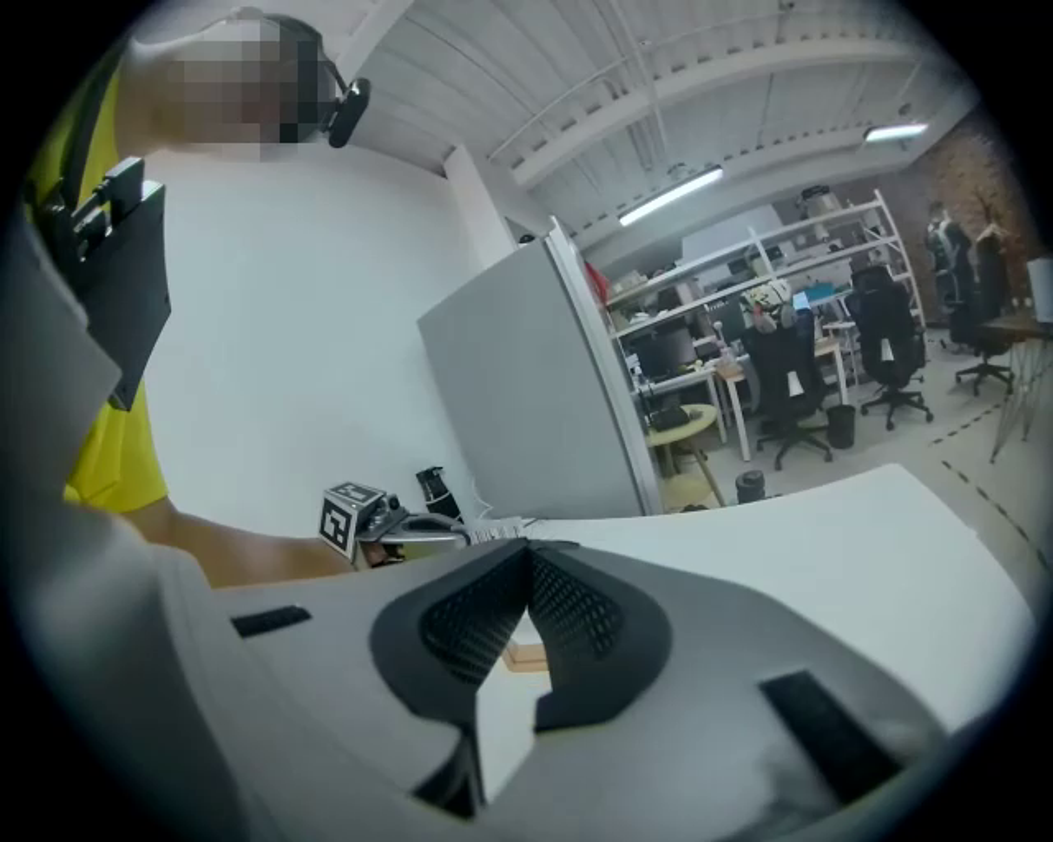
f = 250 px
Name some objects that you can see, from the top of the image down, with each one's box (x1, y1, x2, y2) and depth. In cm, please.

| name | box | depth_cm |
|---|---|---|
| white metal shelf | [607, 240, 755, 309] | 213.0 |
| grey partition panel | [418, 242, 645, 518] | 68.3 |
| black computer monitor | [707, 296, 747, 344] | 184.7 |
| black computer monitor | [632, 327, 698, 380] | 252.1 |
| black and white marker cube | [319, 482, 385, 561] | 24.4 |

